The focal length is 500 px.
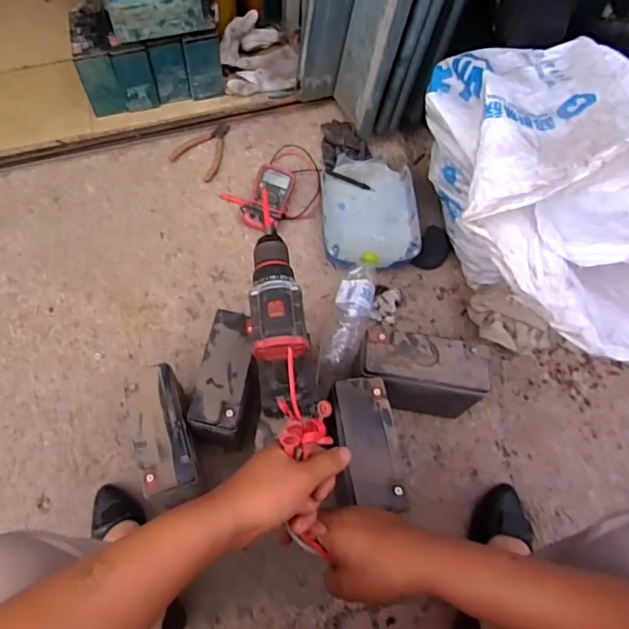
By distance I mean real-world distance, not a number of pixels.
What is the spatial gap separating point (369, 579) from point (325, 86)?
3.108ft

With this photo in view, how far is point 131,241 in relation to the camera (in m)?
0.979

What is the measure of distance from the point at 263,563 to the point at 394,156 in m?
0.828

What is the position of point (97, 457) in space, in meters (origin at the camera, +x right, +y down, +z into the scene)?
(-0.376, 0.246, 0.835)

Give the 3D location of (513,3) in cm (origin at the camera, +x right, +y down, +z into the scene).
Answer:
(31.1, -49.5, 82.7)

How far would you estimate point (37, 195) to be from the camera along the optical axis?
0.989 m

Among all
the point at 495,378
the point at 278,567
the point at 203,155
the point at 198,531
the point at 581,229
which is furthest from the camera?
the point at 203,155

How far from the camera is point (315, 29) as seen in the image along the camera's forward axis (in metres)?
0.941

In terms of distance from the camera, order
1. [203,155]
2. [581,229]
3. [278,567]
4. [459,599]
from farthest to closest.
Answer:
[203,155]
[278,567]
[581,229]
[459,599]

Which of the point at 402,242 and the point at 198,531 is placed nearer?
the point at 198,531

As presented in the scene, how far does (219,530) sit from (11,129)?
1.096m

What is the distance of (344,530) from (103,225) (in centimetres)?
78.9

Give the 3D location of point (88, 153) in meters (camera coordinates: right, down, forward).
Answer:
(-0.495, -0.353, 1.025)

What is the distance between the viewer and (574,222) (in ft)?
2.362

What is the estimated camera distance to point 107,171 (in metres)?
1.016

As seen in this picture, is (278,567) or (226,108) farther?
(226,108)

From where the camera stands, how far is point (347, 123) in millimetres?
1120

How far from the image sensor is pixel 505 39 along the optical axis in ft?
2.854

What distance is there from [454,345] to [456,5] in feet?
1.926

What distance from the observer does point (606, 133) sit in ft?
2.050

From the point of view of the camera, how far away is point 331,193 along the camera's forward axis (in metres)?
1.050

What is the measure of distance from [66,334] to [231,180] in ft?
1.518

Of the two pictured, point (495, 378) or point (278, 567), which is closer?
point (278, 567)
